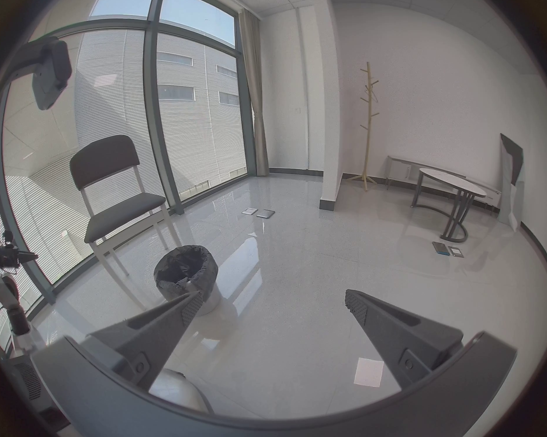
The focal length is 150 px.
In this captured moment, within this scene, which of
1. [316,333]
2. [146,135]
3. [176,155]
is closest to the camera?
[316,333]

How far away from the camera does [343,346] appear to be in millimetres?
408

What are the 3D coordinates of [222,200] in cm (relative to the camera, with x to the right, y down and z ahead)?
(-58.6, -21.1, 167.0)

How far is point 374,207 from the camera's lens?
4.353 feet

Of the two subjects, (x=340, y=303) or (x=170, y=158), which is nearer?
(x=340, y=303)

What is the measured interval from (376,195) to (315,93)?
170.2cm

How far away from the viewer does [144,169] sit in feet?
3.613

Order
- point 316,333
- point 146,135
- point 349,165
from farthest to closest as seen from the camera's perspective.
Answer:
point 349,165 > point 146,135 > point 316,333

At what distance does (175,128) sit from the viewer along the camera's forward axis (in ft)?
4.175

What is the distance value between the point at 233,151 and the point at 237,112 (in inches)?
25.43

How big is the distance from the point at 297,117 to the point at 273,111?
1.434 ft

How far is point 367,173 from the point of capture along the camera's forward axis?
1.995 m

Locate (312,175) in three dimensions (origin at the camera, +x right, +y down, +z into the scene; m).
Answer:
(0.655, -0.719, 2.411)

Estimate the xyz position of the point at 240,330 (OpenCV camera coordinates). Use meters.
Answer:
(-0.125, 0.434, 0.493)

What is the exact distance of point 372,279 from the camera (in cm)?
64.6

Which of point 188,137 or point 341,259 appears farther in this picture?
point 188,137

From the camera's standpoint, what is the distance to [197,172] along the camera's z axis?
167.2cm

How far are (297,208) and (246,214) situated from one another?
0.471 metres

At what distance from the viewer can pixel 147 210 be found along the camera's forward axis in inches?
19.55

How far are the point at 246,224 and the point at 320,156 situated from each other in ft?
5.788

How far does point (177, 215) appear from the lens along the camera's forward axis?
140.0 cm

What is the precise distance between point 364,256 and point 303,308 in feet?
1.621

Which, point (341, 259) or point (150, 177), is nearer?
point (341, 259)
